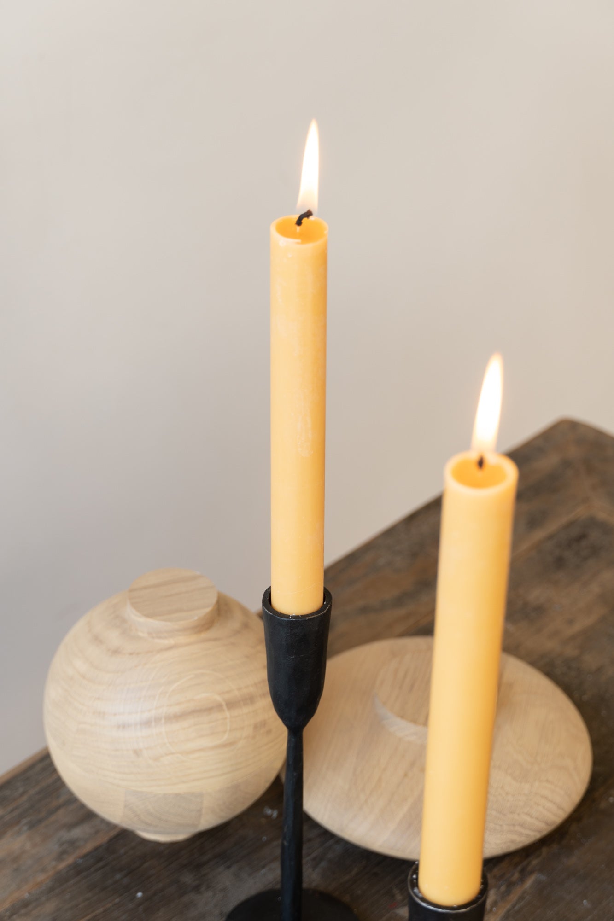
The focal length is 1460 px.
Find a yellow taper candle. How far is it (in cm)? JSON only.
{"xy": [466, 656], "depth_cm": 45.9}
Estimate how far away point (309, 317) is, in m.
0.547
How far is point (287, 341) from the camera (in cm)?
55.2
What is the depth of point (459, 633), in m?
0.456
